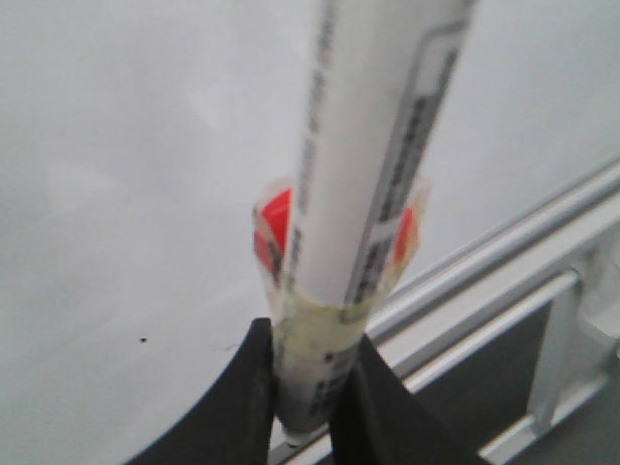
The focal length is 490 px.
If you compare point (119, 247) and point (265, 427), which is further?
point (119, 247)

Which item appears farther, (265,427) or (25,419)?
(25,419)

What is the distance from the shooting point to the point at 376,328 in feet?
0.75

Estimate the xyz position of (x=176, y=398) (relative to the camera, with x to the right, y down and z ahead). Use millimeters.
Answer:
(-50, 62, 190)

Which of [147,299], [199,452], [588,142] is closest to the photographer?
[199,452]

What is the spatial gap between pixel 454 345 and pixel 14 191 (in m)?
0.26

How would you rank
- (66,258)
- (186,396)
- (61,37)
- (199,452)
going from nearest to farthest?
(199,452)
(61,37)
(66,258)
(186,396)

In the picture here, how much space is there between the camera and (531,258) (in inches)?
11.04

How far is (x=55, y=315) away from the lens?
0.14 metres

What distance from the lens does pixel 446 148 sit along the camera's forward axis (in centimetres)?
18.2

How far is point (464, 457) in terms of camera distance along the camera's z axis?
0.07 m

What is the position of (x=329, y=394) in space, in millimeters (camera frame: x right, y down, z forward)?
(3, 29, 90)

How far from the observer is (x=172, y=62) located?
113 mm

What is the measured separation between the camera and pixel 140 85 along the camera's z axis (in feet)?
0.37

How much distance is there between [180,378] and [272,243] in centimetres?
11.7

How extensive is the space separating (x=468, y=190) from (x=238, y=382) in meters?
0.15

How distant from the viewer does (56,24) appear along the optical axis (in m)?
0.10

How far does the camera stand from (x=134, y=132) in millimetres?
119

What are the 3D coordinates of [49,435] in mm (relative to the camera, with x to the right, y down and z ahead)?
(-86, 67, 168)

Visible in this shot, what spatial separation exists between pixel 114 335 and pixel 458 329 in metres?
0.19

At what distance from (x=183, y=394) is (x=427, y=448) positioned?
14.2 cm

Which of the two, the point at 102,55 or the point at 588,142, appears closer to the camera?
the point at 102,55
